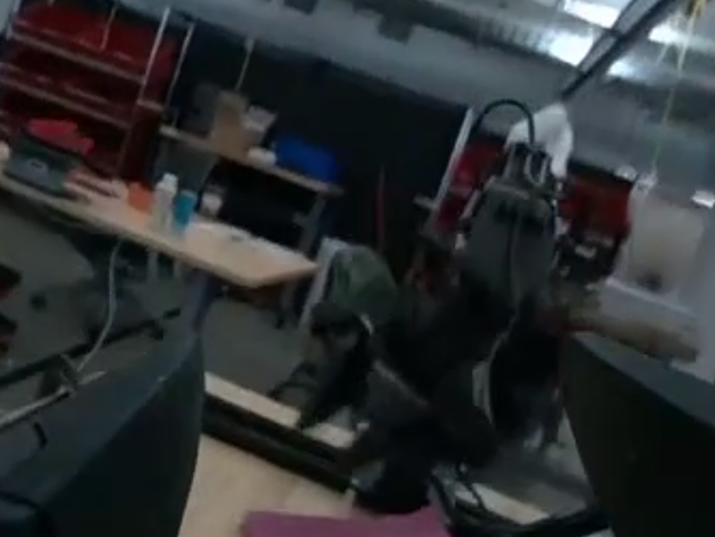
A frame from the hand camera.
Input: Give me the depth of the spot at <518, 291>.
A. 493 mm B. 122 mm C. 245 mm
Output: A
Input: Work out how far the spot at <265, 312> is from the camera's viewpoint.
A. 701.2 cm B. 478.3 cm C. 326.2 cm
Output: B
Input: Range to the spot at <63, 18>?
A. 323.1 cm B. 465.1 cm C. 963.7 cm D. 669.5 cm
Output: B
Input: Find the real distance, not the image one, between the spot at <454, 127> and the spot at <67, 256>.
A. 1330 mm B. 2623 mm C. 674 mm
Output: B
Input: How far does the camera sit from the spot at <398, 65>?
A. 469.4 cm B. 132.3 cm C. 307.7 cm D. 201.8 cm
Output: A
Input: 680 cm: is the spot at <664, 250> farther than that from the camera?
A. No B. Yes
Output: A
